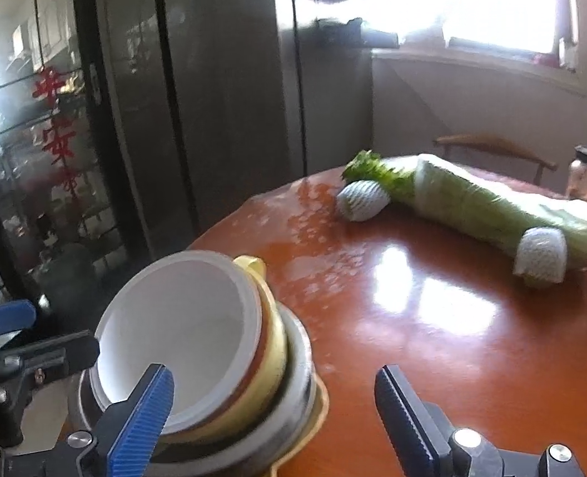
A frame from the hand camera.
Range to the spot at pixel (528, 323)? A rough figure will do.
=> Its depth is about 28 cm.
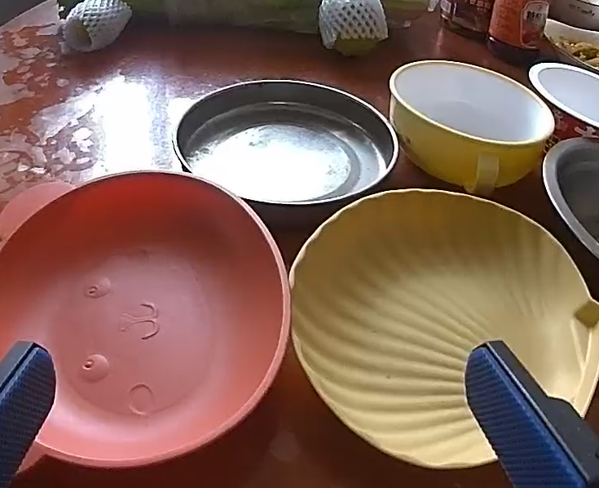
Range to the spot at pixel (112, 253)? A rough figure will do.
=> Its depth is about 24 cm.
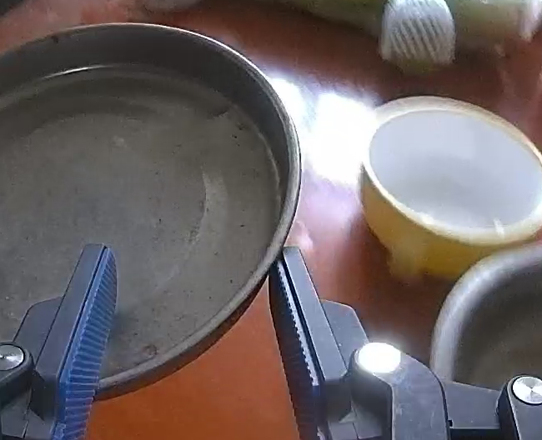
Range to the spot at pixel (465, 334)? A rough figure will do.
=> Its depth is about 20 cm.
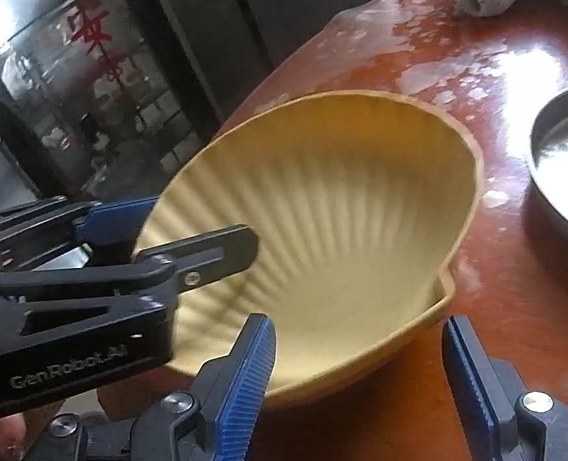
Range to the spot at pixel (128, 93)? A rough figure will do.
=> Its depth is about 150 cm.
